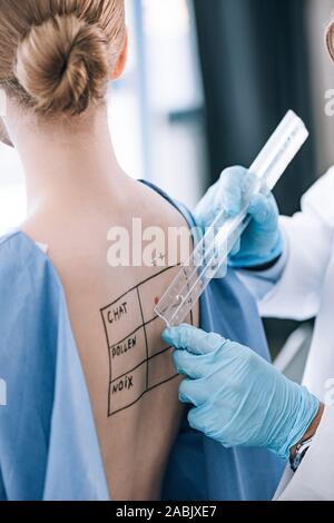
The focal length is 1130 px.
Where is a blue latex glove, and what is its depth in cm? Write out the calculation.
Position in the image: (238, 393)
Endpoints: (163, 336), (301, 438)
Span in pixels = sqrt((301 - 163)**2 + (438 - 336)**2) = 172 px
Physical span ~ 17.5 cm
Depth = focal length * physical span / span in pixels = 1130 * 17.5 / 172 = 115.0 cm
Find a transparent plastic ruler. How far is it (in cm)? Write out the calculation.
Position in the image: (231, 227)
Endpoints: (164, 321), (300, 118)
Span in pixels = sqrt((300 - 164)**2 + (321 - 118)**2) = 244 px
Physical span ~ 26.3 cm
Depth = focal length * physical span / span in pixels = 1130 * 26.3 / 244 = 121.8 cm
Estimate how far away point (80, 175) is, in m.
1.102
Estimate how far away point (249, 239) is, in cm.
140.2
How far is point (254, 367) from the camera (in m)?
1.156
